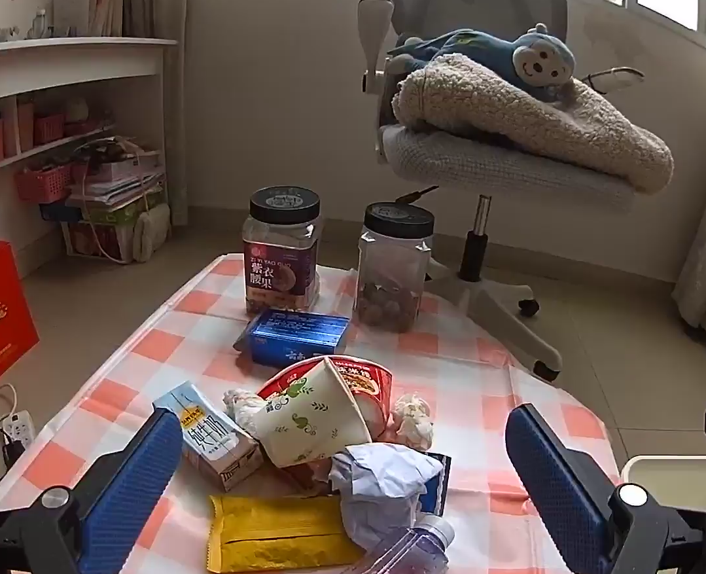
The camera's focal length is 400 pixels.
the point at (x=476, y=377) camera depth = 0.484 meters
closest between the point at (x=525, y=377) and the point at (x=384, y=53) = the point at (x=525, y=377)
the point at (x=410, y=275) distance from the point at (x=476, y=377) = 0.159 meters
the point at (x=410, y=275) depth value = 0.532 meters
